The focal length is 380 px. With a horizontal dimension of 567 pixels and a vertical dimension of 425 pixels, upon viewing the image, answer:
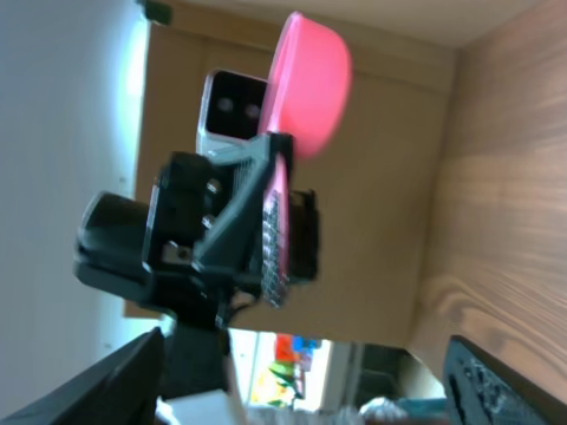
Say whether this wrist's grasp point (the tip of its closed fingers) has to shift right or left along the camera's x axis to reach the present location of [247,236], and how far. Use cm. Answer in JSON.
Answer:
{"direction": "left", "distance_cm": 2.2}

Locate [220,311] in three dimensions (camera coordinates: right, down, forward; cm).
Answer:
(-4.8, 7.6, 29.8)

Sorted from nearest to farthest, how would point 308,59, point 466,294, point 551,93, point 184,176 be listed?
point 308,59 < point 184,176 < point 551,93 < point 466,294

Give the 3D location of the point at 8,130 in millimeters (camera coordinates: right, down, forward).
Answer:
(-1426, -428, 2056)

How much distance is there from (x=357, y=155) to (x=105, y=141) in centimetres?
166.3

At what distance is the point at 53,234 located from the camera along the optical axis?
2.145 meters

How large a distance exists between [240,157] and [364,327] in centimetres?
90.9

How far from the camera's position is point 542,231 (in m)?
0.609

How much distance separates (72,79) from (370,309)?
1964 mm

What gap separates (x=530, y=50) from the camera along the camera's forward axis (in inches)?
26.99

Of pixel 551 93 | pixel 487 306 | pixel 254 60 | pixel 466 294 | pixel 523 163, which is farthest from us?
pixel 254 60

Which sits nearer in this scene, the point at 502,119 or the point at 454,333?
the point at 502,119

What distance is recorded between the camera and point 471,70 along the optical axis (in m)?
0.869

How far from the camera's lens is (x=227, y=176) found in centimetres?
21.2

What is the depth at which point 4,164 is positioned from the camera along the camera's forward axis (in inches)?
81.54

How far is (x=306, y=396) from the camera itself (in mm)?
2290

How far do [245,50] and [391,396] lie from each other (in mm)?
2588

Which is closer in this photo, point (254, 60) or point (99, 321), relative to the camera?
point (254, 60)

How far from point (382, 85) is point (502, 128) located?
12.10 inches

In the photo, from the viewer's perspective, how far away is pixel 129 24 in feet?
6.792

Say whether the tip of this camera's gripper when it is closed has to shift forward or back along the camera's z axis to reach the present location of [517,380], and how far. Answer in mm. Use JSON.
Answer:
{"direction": "back", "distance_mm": 28}

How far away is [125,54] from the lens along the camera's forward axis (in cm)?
208.6

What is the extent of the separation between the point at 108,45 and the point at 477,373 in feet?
7.873

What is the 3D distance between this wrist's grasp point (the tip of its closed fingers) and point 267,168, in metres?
0.079

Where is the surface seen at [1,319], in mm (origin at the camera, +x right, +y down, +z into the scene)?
(-1535, 584, 2160)

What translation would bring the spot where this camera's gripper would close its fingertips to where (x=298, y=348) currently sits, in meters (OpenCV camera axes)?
(0.089, 0.799, 2.243)
